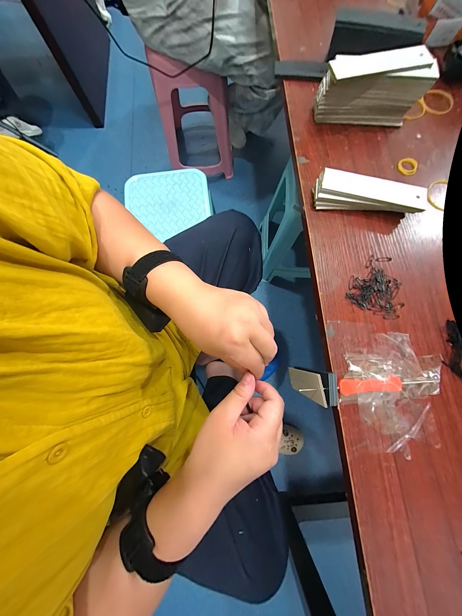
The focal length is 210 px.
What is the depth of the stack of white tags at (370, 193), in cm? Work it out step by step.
Endpoints: (313, 188), (427, 193)
Real size ≈ 14.5 cm
Size in pixels = √((427 - 313)² + (193 - 188)²) = 114 px
Depth = focal length × real size / size in pixels = 210 × 14.5 / 114 = 26.7 cm
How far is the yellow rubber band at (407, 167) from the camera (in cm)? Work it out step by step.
Endpoints: (396, 167), (417, 167)
Real size ≈ 2.9 cm
Size in pixels = 417 - 396 = 21 px
Depth = focal length × real size / size in pixels = 210 × 2.9 / 21 = 29.0 cm
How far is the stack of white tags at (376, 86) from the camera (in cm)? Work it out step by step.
Endpoints: (316, 92), (438, 78)
Real size ≈ 16.5 cm
Size in pixels = √((438 - 316)² + (92 - 78)²) = 123 px
Depth = focal length × real size / size in pixels = 210 × 16.5 / 123 = 28.2 cm
